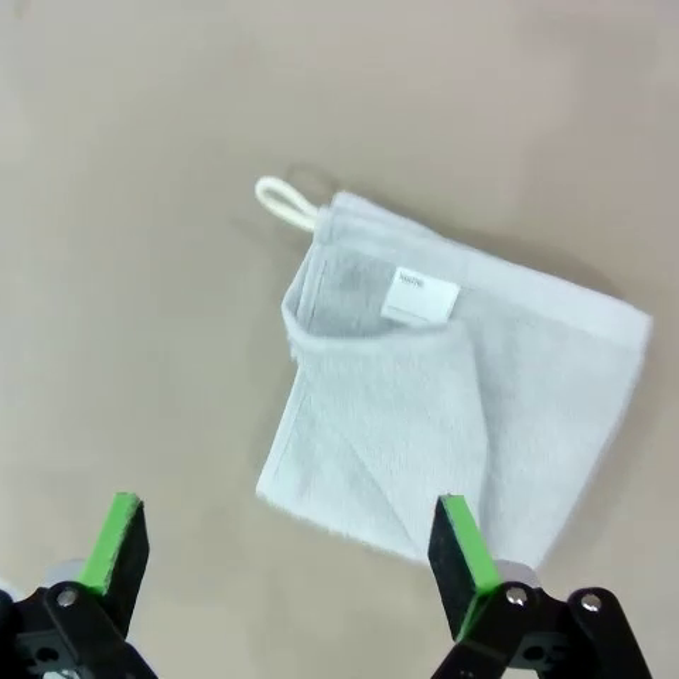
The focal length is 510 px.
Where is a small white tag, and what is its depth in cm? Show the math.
Location: (418, 300)
Edges: (388, 290), (450, 310)
Size in pixels = sqrt((450 - 388)^2 + (310 - 290)^2) = 65 px
True size ≈ 3.0 cm
Distance from the camera = focal length * true size / size in pixels = 510 * 3.0 / 65 = 23.5 cm
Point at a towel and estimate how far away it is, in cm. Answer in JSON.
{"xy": [461, 371], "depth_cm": 23.0}
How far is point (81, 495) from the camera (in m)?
0.342
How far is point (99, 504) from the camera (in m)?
0.338
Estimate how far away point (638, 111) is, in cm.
19.7
